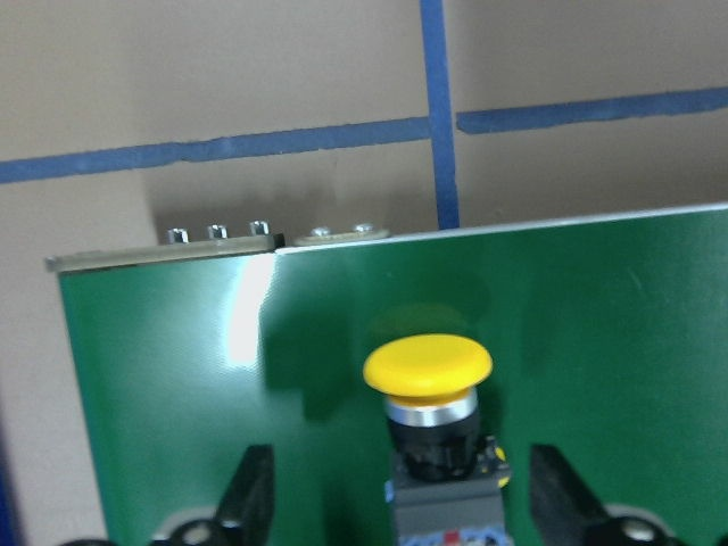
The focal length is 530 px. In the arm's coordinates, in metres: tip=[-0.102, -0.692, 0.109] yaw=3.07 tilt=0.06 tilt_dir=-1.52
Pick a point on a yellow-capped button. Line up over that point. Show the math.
Yellow-capped button: at (427, 366)
Going straight down, the gripper lands at: (406, 451)
Gap right in the picture ≈ 0.008 m
Gap up in the picture ≈ 0.028 m
Picture right, in the arm's axes = (cos(yaw), sin(yaw)) = (cos(3.07), sin(3.07)) = (-0.997, 0.072)
Picture up, in the arm's axes = (-sin(yaw), cos(yaw)) = (-0.072, -0.997)
Move = gap right × picture right + gap up × picture up = 0.008 × (-0.997, 0.072) + 0.028 × (-0.072, -0.997) = (-0.010, -0.027) m
New position = tip + move = (-0.102, -0.692) + (-0.010, -0.027) = (-0.112, -0.719) m
Distance to move = √((-0.010)² + (-0.027)²) = 0.029 m
Lined up to begin with (within 0.02 m)? 0.029 ≥ 0.02, so no
